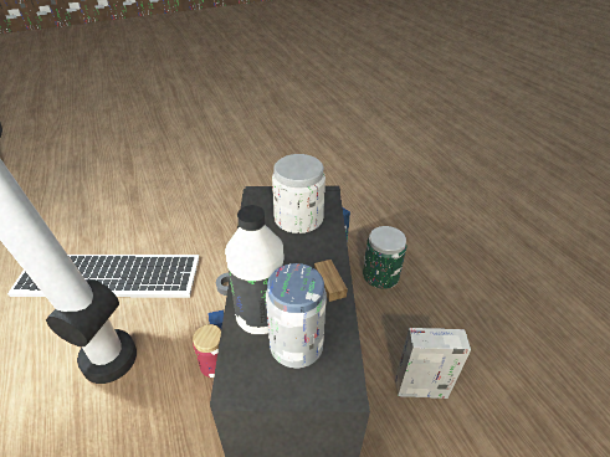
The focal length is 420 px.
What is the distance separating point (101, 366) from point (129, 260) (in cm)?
30.9

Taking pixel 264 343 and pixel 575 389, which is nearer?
pixel 264 343

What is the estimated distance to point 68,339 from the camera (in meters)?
0.741

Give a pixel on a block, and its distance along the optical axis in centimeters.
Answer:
(331, 280), 60.5 centimeters

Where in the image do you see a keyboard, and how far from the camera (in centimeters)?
[128, 275], 101.7 centimeters

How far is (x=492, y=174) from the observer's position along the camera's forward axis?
4.502 ft

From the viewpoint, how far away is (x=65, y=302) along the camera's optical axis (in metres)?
0.694

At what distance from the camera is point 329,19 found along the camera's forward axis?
2.639 meters

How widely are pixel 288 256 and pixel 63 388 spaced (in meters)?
0.546

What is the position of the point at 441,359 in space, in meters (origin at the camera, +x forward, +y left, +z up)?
(0.727, -0.229, -0.221)

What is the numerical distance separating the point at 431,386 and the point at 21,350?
83.8 centimetres

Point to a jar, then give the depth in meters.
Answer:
(206,348), 0.769 meters

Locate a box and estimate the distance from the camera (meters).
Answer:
[431,361], 0.733 meters

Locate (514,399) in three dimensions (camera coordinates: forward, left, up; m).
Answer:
(0.819, -0.393, -0.321)

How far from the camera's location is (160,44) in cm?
231.3

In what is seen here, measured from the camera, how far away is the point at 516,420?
789 mm

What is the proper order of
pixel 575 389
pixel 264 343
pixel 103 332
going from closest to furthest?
pixel 264 343, pixel 103 332, pixel 575 389

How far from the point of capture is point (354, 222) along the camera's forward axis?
1.191 m

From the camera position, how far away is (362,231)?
3.820ft

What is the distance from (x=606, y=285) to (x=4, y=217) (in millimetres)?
1235
